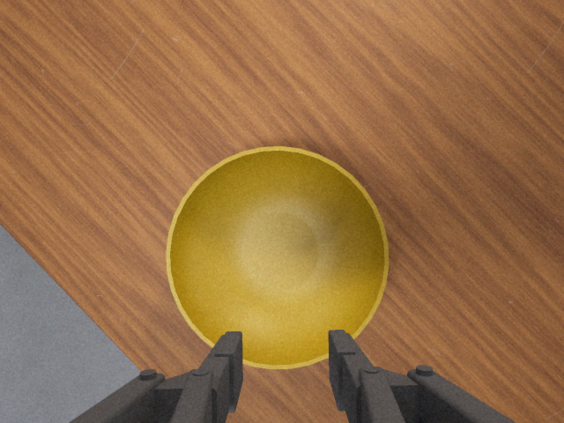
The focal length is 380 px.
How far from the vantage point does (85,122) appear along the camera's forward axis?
32.2 centimetres

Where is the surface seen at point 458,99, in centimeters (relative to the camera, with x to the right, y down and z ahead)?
(14.1, -9.0, 30.6)

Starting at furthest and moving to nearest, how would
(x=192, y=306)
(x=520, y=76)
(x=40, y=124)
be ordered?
(x=40, y=124), (x=520, y=76), (x=192, y=306)

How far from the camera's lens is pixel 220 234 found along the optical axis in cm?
30.8

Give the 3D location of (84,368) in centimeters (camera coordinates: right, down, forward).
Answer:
(-53.7, 42.7, 104.0)

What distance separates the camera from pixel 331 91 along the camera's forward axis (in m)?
0.31

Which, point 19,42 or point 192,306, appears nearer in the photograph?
point 192,306

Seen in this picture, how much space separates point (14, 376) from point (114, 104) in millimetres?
1085

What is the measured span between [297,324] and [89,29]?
298mm

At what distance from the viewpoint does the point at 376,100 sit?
309mm

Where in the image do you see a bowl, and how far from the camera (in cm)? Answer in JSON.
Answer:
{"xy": [277, 255], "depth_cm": 31.1}

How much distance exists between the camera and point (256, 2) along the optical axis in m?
0.31

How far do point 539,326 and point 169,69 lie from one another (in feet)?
1.20

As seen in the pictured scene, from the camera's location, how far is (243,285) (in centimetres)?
31.2

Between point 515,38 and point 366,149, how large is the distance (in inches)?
5.74

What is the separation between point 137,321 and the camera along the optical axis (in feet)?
1.06

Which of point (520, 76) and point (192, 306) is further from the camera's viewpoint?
point (520, 76)

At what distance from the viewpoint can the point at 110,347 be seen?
1.04 metres
